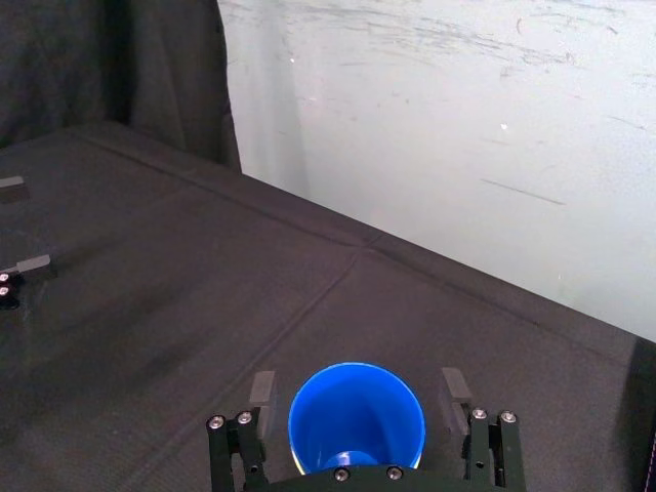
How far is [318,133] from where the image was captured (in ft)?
2.622

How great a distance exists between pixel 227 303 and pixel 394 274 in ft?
0.534

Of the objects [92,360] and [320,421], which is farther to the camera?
[92,360]

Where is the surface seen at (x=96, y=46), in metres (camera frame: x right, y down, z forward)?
(-0.391, -0.343, 0.666)

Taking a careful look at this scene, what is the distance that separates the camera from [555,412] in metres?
0.288

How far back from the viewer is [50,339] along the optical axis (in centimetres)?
34.4

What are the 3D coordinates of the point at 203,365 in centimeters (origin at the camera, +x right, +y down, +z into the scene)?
(-10.3, 9.1, 32.3)

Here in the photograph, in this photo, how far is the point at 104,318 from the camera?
0.362 metres

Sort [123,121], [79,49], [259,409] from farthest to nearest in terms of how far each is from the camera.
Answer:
[123,121], [79,49], [259,409]

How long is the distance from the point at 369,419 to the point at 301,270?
20.4 cm

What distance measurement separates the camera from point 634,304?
22.90 inches

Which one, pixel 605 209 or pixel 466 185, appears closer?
pixel 605 209

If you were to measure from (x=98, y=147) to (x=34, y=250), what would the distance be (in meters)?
0.262

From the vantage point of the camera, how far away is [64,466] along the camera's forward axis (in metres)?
0.264

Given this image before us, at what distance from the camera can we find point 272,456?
26.8cm

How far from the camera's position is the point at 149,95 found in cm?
76.4

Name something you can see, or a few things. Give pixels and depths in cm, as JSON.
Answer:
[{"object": "blue cup", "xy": [357, 419], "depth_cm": 22.8}]

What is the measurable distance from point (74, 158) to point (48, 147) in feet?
0.243
